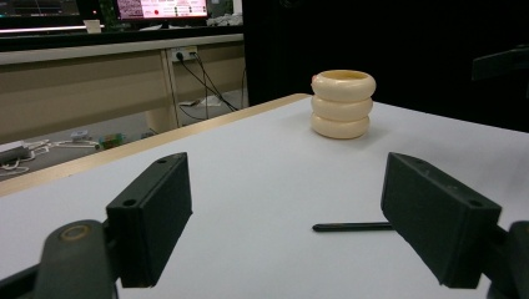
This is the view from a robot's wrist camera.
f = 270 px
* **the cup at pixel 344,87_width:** 96 millimeters
